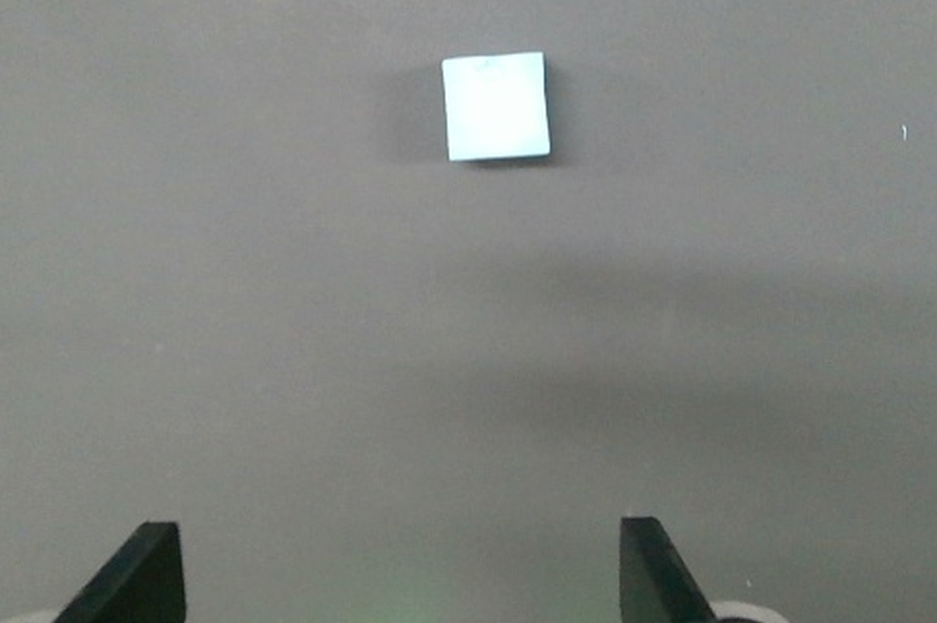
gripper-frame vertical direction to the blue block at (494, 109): Up
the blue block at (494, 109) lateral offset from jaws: Right: 4 centimeters
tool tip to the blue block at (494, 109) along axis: 30 centimeters
